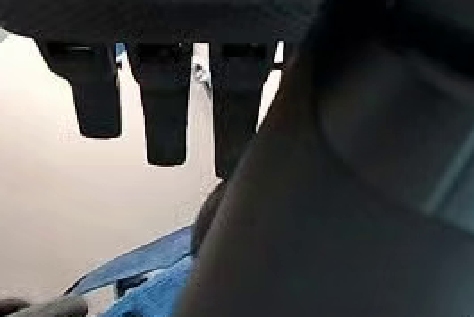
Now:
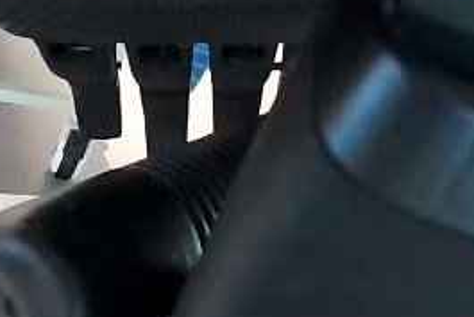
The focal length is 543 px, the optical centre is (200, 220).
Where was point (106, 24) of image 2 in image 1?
on the gripper
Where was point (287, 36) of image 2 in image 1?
on the gripper
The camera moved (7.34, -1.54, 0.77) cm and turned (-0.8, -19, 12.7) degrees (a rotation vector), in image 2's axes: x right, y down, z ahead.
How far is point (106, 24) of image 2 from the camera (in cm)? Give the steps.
Match in image 1: it moves with the camera, so can't triangulate
Depth by eye ≈ 7.2 cm
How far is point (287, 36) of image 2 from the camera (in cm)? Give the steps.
Match in image 1: it moves with the camera, so can't triangulate
Depth by eye ≈ 7.2 cm
